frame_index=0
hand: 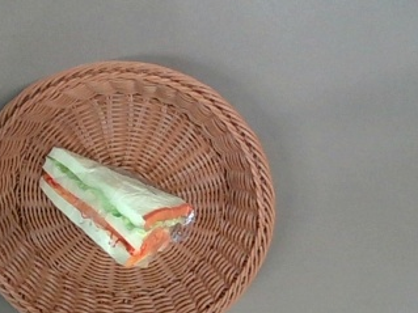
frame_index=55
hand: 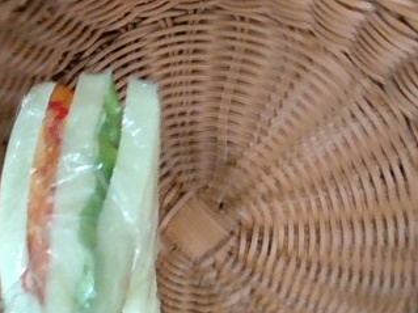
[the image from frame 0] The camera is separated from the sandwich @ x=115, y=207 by 433 millimetres.
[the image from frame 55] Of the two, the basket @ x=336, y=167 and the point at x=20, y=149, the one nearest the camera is the point at x=20, y=149.
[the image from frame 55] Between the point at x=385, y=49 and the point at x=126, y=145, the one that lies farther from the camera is the point at x=385, y=49.
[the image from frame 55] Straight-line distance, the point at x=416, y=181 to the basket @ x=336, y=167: 35 millimetres.
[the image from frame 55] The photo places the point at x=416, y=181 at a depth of 248 millimetres.
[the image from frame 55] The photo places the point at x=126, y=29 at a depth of 254 millimetres.
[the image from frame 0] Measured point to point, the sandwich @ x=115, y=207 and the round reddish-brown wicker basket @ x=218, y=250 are 152 millimetres apart.
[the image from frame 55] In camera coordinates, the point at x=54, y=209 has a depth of 134 millimetres.
